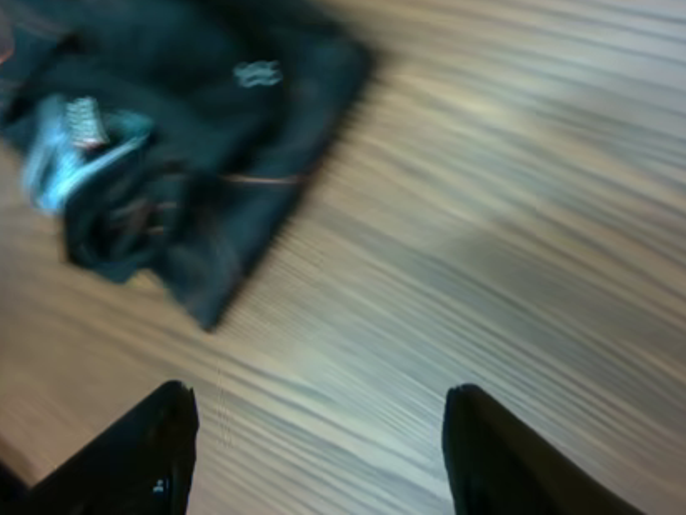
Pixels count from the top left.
<question>How far from the tips of my gripper is the small tag seen at (x=87, y=134)?</question>
<answer>21.0 cm away.</answer>
<question>Is the black garment seen at (x=110, y=12) sitting left or right of the fingertips?</question>
<answer>Should be left.</answer>
<question>Find the distance between the black garment seen at (x=110, y=12) and the camera.</question>
<answer>Around 25.0 cm.</answer>
